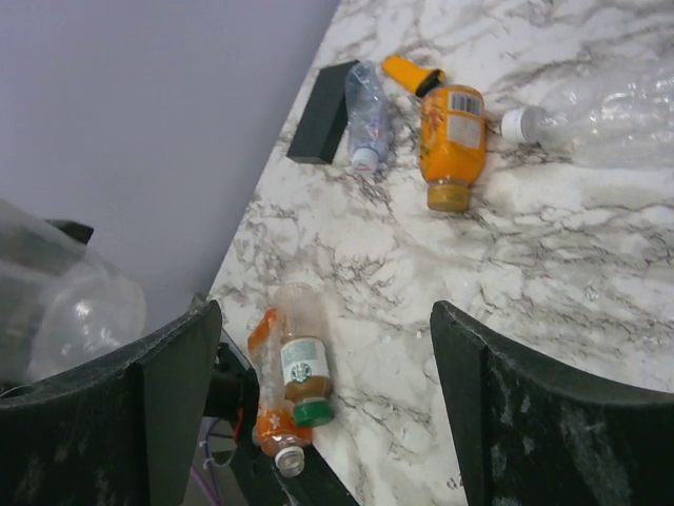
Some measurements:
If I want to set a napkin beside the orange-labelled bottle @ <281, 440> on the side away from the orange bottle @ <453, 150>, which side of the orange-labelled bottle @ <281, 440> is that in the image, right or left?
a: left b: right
a
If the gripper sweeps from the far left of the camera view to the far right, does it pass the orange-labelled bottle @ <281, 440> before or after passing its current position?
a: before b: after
a
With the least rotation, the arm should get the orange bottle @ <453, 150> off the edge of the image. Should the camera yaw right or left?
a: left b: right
a
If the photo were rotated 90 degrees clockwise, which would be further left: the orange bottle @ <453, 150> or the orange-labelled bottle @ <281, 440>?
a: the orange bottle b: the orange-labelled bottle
b
